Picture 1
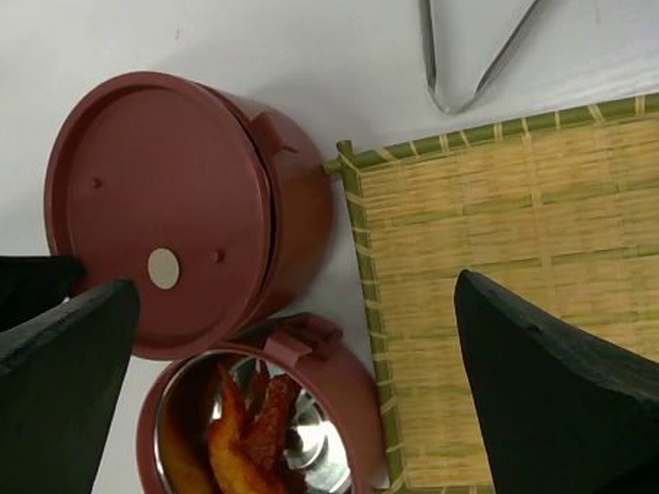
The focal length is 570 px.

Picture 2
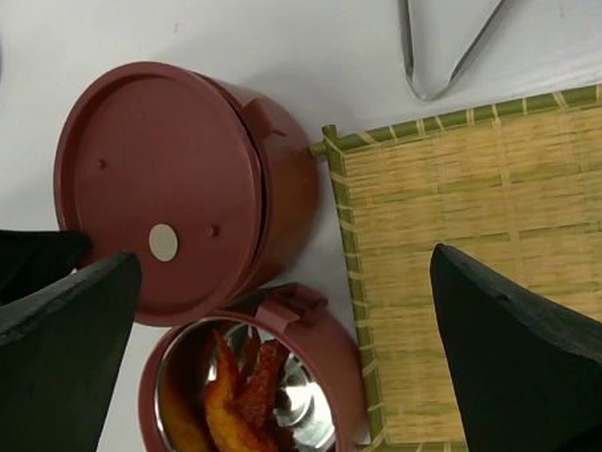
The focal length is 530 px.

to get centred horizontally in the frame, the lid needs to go right.
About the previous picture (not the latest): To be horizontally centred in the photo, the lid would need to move right.
